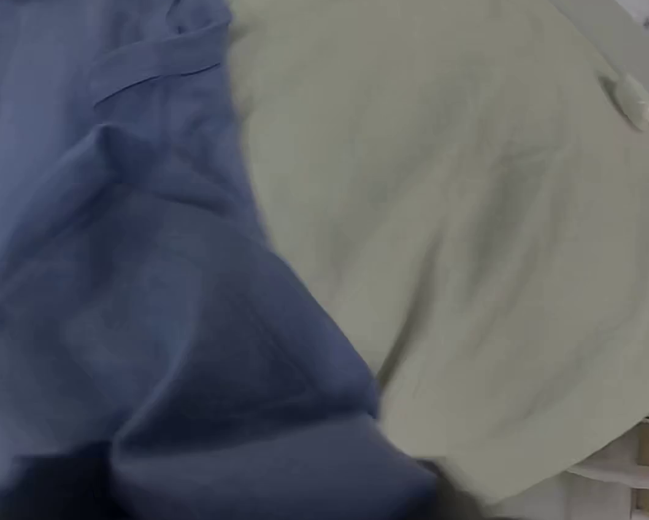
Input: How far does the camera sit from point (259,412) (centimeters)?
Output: Estimated at 9.5 cm.
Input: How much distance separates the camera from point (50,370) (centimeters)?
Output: I'd estimate 8.6 cm.
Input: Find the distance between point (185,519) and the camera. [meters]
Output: 0.060 m from the camera.
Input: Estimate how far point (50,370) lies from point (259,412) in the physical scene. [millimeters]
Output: Around 73 mm, point to point.
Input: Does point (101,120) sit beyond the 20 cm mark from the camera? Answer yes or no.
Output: no
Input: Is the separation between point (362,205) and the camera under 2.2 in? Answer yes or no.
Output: no
